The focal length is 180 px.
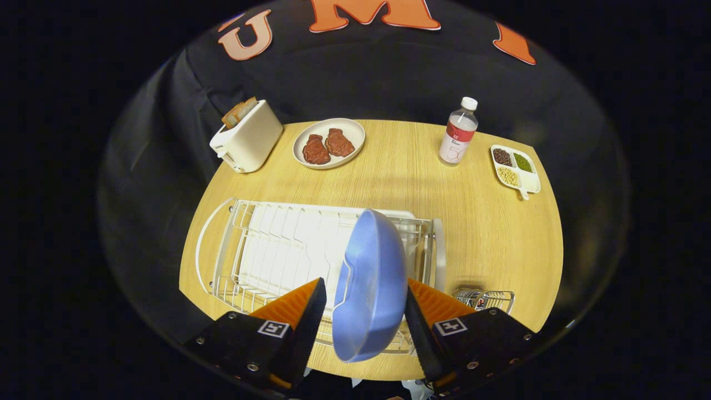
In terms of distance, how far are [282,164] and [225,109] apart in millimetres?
572

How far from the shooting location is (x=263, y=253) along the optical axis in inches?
13.28

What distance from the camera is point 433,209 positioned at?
339 mm

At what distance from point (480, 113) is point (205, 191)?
962mm

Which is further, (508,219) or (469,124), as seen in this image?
(508,219)

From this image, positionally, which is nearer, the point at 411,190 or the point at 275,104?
the point at 411,190

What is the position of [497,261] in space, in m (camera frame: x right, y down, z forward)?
(0.266, 0.123, 0.267)

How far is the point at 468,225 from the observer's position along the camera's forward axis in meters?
0.312

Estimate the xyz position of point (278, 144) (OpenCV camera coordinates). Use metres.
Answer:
(-0.261, -0.225, 0.497)

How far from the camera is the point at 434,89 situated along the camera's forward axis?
37.6 cm

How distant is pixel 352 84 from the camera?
0.425m

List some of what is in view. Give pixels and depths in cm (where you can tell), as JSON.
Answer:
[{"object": "small wire basket", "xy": [486, 300]}, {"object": "oval dish", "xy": [313, 135], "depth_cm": 45.8}, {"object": "white wire dish rack", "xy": [266, 244]}, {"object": "blue plate", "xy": [369, 289]}, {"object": "wooden bench", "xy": [489, 234], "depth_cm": 29.6}, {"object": "water bottle", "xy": [459, 134]}]

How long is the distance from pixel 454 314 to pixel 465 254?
0.840 ft

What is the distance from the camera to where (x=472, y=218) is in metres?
0.317

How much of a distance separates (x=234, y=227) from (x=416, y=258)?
0.425m

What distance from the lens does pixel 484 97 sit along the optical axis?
332mm

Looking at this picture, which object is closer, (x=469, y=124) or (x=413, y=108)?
(x=469, y=124)

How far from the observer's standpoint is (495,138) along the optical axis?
40.0cm
